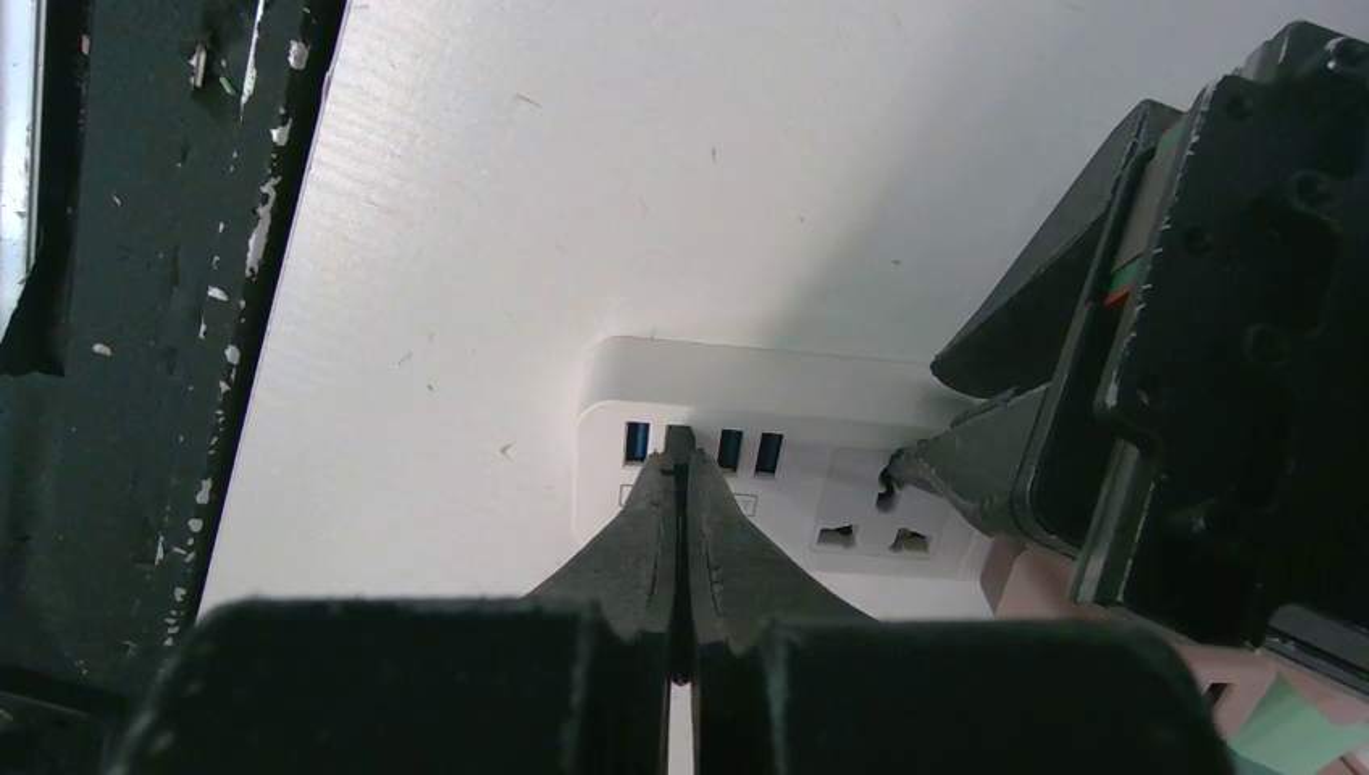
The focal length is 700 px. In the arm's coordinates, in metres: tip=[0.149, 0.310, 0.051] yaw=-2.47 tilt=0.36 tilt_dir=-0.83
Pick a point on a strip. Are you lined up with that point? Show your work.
Strip: at (759, 388)
Where the gripper would land: (684, 429)
Offset right in the image: about 0.017 m
Offset up in the image: about 0.006 m
Image right, in the arm's axes = (cos(yaw), sin(yaw)) = (cos(-2.47), sin(-2.47)) = (-0.783, -0.622)
Image up, in the arm's axes = (-sin(yaw), cos(yaw)) = (0.622, -0.783)
Move = offset right * image right + offset up * image up = 0.017 * (-0.783, -0.622) + 0.006 * (0.622, -0.783) = (-0.010, -0.015) m
Goal = tip + move = (0.149, 0.310) + (-0.010, -0.015) = (0.139, 0.295) m
Length of the move = sqrt((-0.010)^2 + (-0.015)^2) = 0.018 m
Lined up (within 0.02 m)? 0.018 < 0.02, so yes
